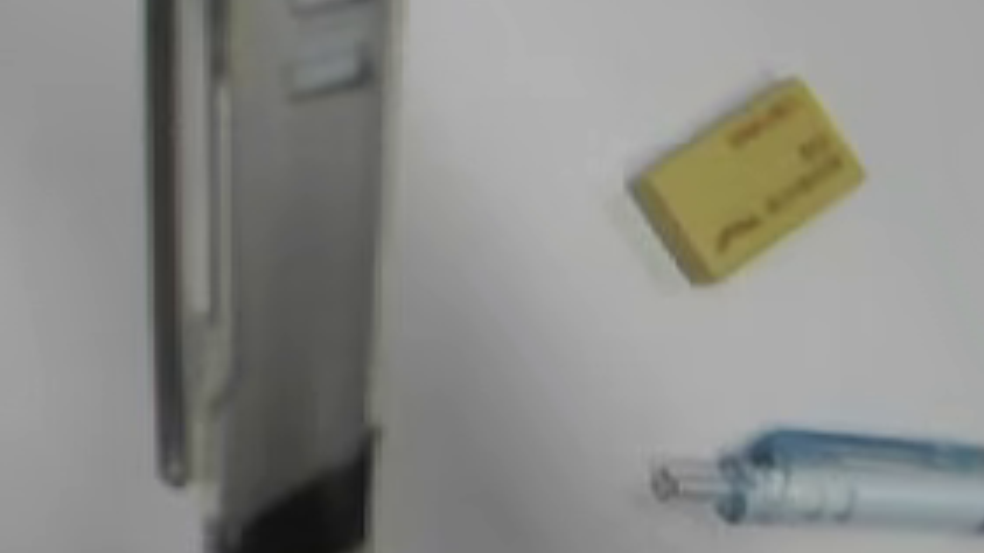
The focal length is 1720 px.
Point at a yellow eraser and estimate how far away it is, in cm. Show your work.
Location: (768, 169)
Edges: (662, 240), (833, 124)
Apparent span = sqrt((833 - 662)**2 + (240 - 124)**2) = 207 px
Physical span ~ 3.4 cm
Depth = focal length * physical span / apparent span = 1720 * 3.4 / 207 = 28.3 cm
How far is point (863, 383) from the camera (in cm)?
28.2
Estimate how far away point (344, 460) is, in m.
0.10
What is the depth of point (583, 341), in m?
0.28
